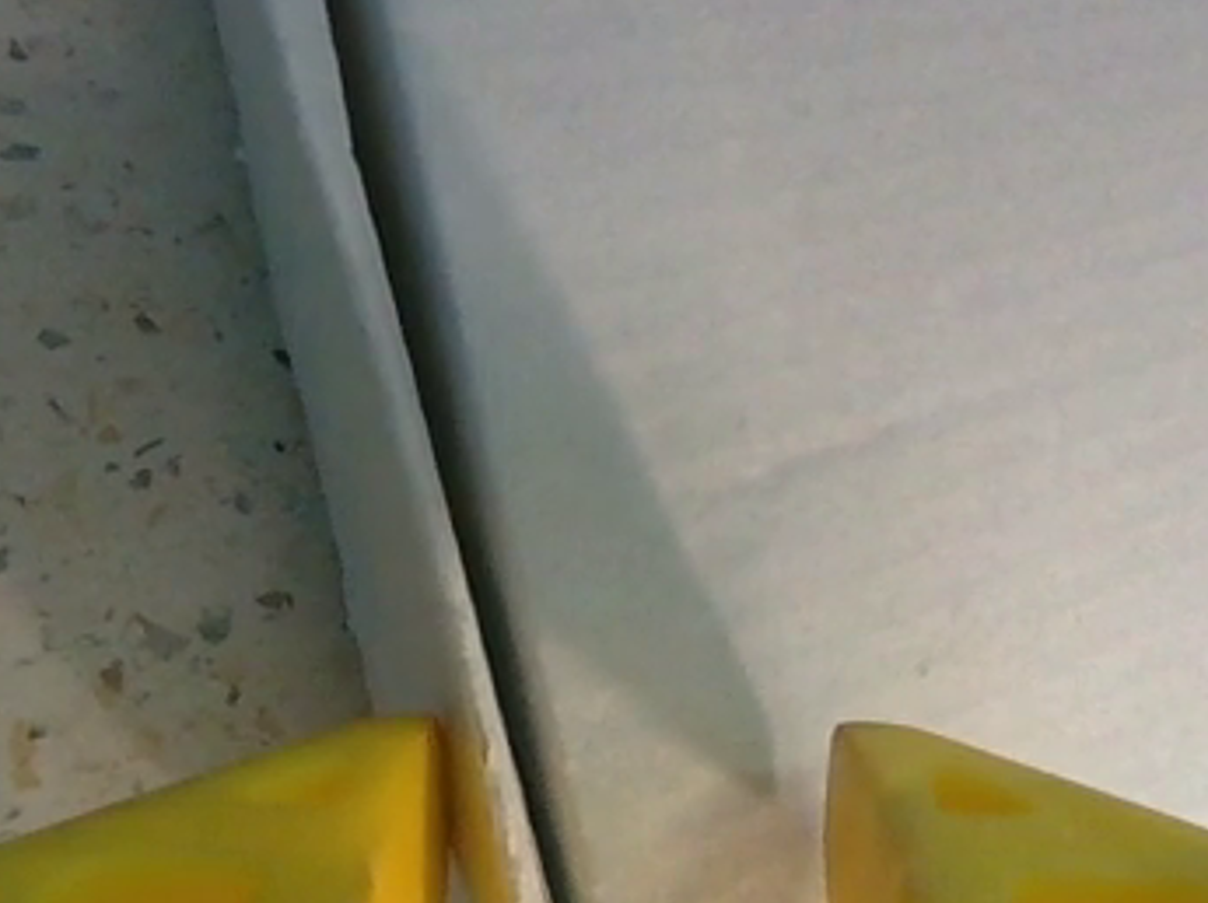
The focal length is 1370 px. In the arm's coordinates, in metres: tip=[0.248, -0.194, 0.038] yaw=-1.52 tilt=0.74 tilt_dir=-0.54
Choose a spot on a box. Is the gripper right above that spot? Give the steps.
Box: pixel (1006, 89)
Going straight down, the gripper lands at: (632, 793)
Offset right in the image ≈ 0.034 m
Offset up in the image ≈ 0.054 m
Image right, in the arm's axes = (cos(yaw), sin(yaw)) = (cos(-1.52), sin(-1.52)) = (0.051, -0.999)
Image up, in the arm's axes = (-sin(yaw), cos(yaw)) = (0.999, 0.051)
Move = offset right · image right + offset up · image up = 0.034 · (0.051, -0.999) + 0.054 · (0.999, 0.051) = (0.056, -0.031) m
Goal = tip + move = (0.248, -0.194) + (0.056, -0.031) = (0.304, -0.225) m
Distance to move = √(0.056² + (-0.031)²) = 0.064 m
Lined up (within 0.02 m)? 0.064 ≥ 0.02, so no
